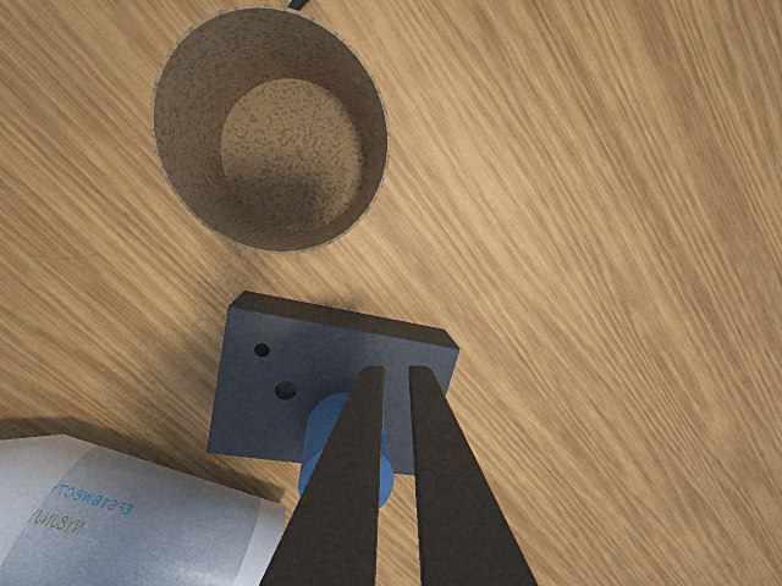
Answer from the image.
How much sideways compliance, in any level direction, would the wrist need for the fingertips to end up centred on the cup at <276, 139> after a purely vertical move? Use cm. 7.6
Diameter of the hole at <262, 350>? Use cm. 0.7
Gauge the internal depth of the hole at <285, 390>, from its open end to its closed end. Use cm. 0.5
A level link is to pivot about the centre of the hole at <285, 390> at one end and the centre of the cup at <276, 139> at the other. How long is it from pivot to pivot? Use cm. 11.0
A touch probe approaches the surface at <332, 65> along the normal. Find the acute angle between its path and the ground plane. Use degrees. 3
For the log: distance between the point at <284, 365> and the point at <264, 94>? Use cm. 12.7
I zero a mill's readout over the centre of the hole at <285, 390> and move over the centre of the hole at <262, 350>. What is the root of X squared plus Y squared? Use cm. 2.4
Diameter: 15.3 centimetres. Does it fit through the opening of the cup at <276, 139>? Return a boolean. False
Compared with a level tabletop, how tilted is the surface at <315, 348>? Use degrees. 0
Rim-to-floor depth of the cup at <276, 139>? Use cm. 5.4
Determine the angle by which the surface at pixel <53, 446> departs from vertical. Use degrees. 9
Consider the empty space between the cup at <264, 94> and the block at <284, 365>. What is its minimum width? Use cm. 3.3
